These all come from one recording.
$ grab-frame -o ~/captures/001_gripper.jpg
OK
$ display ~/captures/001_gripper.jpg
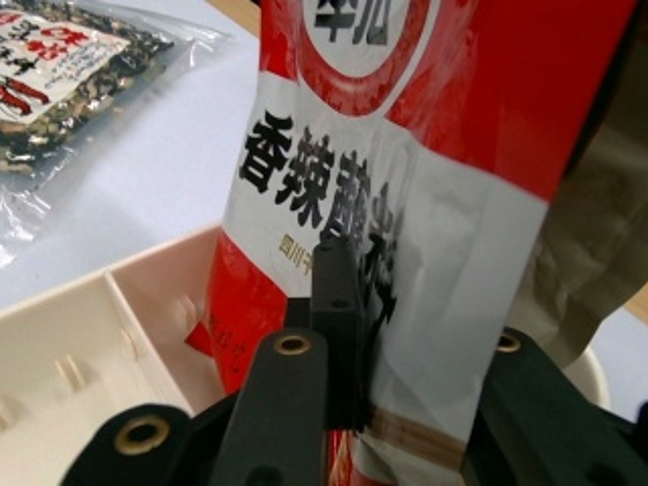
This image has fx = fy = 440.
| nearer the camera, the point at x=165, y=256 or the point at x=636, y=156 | point at x=636, y=156 |
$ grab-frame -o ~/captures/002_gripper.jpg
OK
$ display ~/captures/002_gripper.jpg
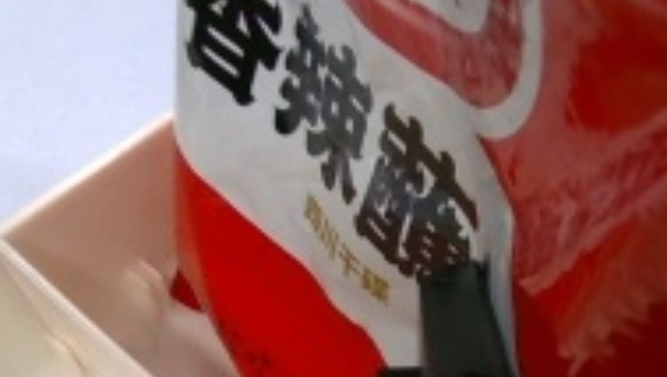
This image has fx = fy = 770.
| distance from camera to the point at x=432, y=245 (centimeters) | 9.5 |
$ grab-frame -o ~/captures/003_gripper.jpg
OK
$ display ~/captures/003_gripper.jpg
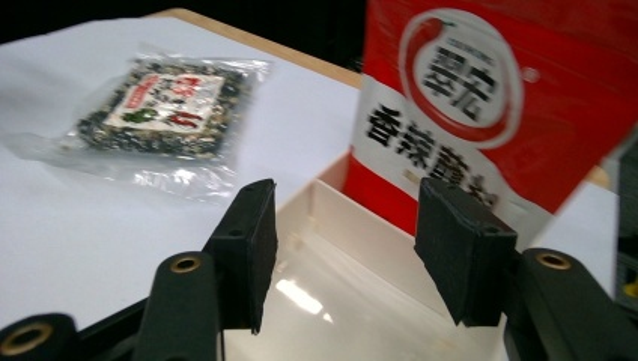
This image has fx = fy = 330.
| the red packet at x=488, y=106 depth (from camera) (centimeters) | 15.9 |
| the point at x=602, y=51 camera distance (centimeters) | 11.0 |
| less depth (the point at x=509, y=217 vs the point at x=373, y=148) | point at x=509, y=217 |
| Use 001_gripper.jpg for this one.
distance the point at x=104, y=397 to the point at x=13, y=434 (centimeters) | 3.1 |
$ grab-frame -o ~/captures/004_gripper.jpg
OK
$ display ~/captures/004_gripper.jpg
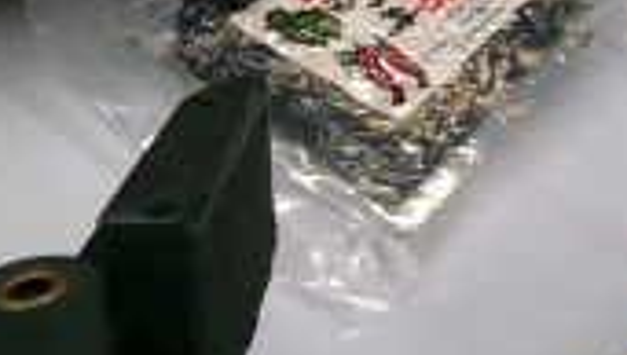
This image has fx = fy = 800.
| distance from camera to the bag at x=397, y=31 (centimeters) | 36.0 |
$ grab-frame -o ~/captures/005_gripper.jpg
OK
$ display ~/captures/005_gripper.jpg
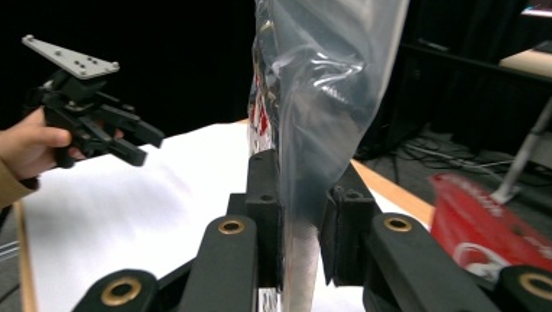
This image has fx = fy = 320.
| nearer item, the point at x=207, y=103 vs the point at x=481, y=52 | point at x=207, y=103 |
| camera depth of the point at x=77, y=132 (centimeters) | 35.4 |
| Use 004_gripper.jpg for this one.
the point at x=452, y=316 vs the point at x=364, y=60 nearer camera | point at x=452, y=316 |
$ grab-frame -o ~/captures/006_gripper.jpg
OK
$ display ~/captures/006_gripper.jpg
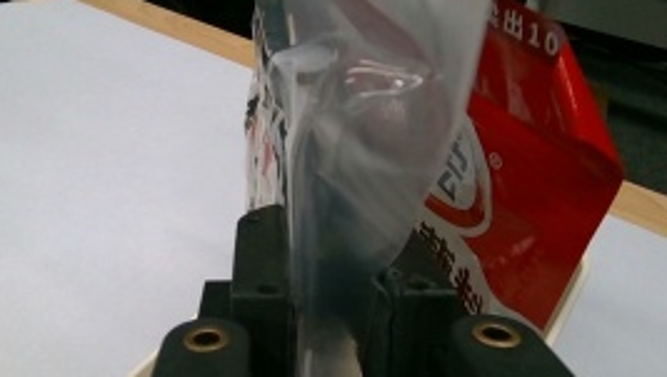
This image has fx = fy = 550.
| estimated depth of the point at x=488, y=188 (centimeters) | 19.8 |
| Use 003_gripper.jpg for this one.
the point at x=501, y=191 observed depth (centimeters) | 16.4 |
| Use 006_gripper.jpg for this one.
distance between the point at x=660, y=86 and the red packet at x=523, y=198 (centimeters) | 207.5 |
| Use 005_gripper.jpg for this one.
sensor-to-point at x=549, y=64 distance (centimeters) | 104.7 |
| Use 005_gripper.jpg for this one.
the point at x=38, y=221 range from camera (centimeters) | 46.9 |
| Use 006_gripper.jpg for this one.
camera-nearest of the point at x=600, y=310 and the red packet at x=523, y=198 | red packet at x=523, y=198 |
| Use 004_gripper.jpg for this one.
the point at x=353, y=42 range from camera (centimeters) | 35.6 |
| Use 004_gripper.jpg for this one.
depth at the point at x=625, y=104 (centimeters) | 36.8 |
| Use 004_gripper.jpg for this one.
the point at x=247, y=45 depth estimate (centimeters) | 35.1 |
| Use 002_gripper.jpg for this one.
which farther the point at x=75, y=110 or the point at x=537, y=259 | point at x=75, y=110 |
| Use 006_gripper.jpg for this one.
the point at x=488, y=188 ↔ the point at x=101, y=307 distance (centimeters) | 24.7 |
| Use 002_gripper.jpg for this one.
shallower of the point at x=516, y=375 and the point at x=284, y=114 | point at x=516, y=375 |
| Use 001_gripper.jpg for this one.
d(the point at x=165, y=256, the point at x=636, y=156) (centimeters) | 15.4 |
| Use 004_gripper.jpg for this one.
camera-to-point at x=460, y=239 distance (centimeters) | 29.9 |
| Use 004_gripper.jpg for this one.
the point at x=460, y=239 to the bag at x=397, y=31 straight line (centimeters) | 11.0 |
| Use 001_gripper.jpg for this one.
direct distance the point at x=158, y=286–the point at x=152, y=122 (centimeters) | 16.6 |
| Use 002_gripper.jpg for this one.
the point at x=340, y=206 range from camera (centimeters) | 12.8 |
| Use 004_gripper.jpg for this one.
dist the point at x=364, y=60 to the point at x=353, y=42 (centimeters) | 1.3 |
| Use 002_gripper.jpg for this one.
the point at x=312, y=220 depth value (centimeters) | 14.1 |
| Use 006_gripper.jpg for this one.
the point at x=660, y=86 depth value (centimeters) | 195.5 |
